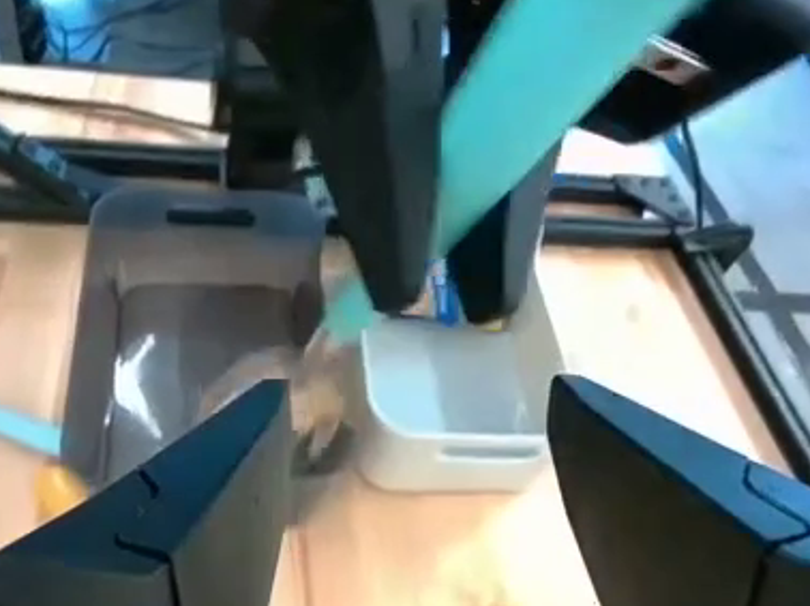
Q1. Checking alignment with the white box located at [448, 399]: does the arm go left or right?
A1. Right, judging by the image.

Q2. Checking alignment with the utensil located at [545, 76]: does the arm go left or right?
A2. Right, judging by the image.

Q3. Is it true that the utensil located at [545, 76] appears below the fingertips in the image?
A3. No.

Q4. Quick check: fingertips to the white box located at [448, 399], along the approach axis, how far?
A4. About 0.318 meters.

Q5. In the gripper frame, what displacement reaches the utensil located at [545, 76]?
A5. Shift 0.014 meters to the right, 0.051 meters up and 0.006 meters forward.

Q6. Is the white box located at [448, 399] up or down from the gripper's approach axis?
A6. Move the gripper down.

